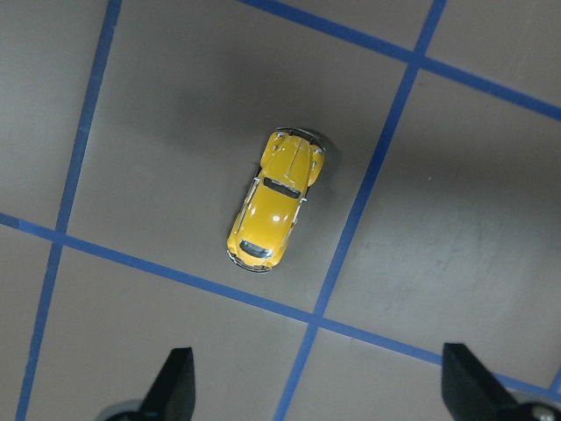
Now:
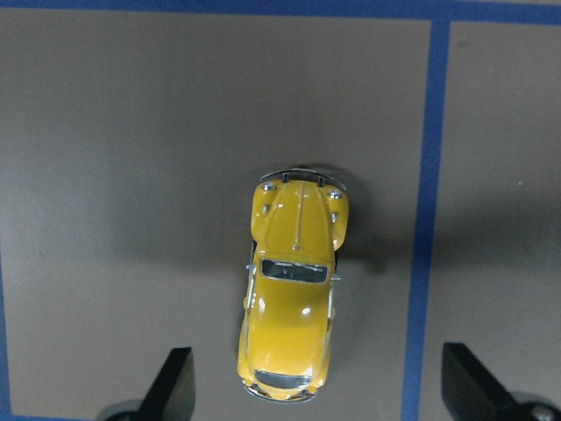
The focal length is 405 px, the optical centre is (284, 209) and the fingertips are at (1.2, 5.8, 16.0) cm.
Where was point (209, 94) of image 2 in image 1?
[259, 64]
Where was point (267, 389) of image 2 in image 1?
[243, 256]
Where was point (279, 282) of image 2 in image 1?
[271, 191]
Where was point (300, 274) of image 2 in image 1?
[284, 190]
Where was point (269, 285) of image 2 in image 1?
[265, 191]
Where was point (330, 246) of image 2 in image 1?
[306, 181]
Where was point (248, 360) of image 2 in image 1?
[237, 235]
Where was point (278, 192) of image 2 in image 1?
[284, 140]
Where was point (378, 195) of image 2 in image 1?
[343, 160]
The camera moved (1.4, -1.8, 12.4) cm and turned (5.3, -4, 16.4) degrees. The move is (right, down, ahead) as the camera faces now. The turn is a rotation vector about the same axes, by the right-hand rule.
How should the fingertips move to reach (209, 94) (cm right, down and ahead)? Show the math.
Same point in image 1: (259, 64)
Lens distortion: small
With the camera's turn undone = (259, 64) rotated by (-5.3, 4, -16.4) degrees = (254, 114)
Parallax in x = 254 - 209 = 45 px
Pixels from centre = 254 - 284 = -30 px
Depth = (focal length × move right - pixels from centre × move ahead) / parallax = (405 × 1.4 - (-30) × 12.4) / 45 = (567 - (-372)) / 45 = 939 / 45 = 20.9 cm
Right of the camera = (x - centre x) × depth / focal length = (209 - 284) × 20.9 / 405 = -3.9 cm
Down from the camera = (y - centre y) × depth / focal length = (94 - 209) × 20.9 / 405 = -5.9 cm
From the fingertips = (right, down, depth) - fingertips = (-3.9, -5.9, 20.9) - (1.2, 5.8, 16.0) = (-5.1, -11.7, 4.9) cm
Would the fingertips close on that exact spot? no
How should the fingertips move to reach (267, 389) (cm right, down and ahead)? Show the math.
Same point in image 1: (243, 256)
Lens distortion: small
With the camera's turn undone = (243, 256) rotated by (-5.3, 4, -16.4) degrees = (291, 300)
Parallax in y = 300 - 389 = -89 px
Pixels from centre = 300 - 209 = 91 px
Depth = (focal length × move down - pixels from centre × move ahead) / parallax = (405 × (-1.8) - 91 × 12.4) / (-89) = (-729 - 1128.4) / (-89) = -1857.4 / (-89) = 20.9 cm
Right of the camera = (x - centre x) × depth / focal length = (267 - 284) × 20.9 / 405 = -0.9 cm
Down from the camera = (y - centre y) × depth / focal length = (389 - 209) × 20.9 / 405 = 9.3 cm
From the fingertips = (right, down, depth) - fingertips = (-0.9, 9.3, 20.9) - (1.2, 5.8, 16.0) = (-2.1, 3.5, 4.9) cm
Would the fingertips close on that exact spot? no
